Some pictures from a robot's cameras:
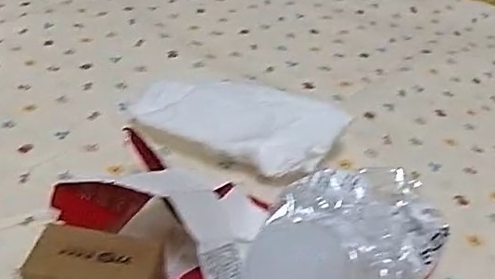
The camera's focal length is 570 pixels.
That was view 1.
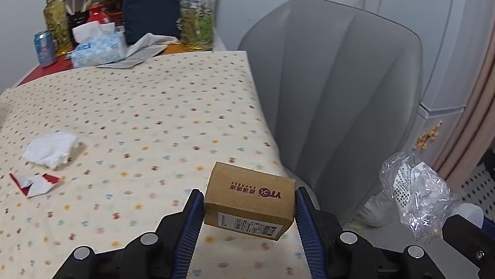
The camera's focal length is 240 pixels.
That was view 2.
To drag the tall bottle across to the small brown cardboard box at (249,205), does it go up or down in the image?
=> down
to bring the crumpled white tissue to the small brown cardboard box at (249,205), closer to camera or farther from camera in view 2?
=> closer
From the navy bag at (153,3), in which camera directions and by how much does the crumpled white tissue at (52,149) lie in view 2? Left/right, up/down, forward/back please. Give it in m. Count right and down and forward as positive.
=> -0.003, +0.367, -0.298
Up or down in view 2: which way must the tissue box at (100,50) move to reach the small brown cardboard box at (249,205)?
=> down
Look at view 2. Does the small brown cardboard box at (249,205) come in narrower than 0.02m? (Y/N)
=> N
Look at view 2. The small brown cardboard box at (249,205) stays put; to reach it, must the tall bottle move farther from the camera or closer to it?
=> closer
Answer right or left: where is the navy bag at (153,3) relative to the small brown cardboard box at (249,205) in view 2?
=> left
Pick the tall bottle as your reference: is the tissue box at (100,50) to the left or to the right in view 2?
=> left
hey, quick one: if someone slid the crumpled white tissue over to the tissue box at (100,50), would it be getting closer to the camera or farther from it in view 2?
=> farther
